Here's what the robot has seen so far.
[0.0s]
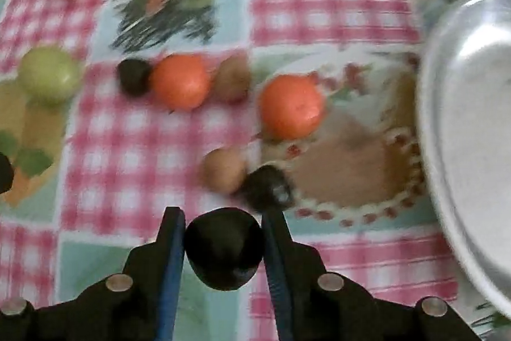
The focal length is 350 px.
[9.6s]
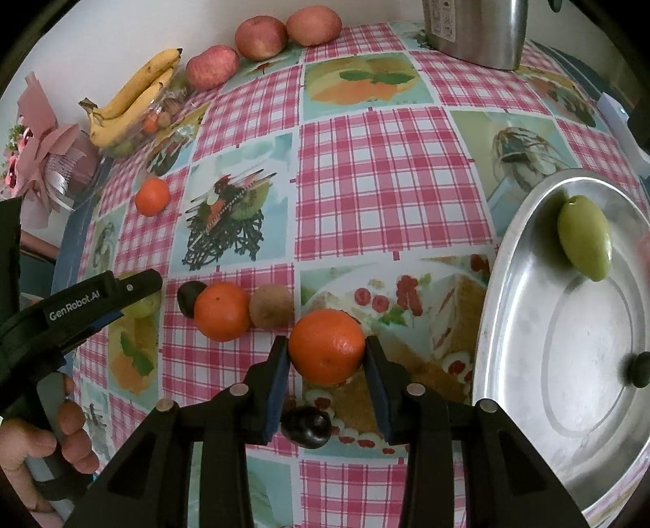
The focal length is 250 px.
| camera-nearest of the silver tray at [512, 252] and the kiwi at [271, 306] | The silver tray |
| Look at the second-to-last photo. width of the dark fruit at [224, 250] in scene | 2.6 centimetres |
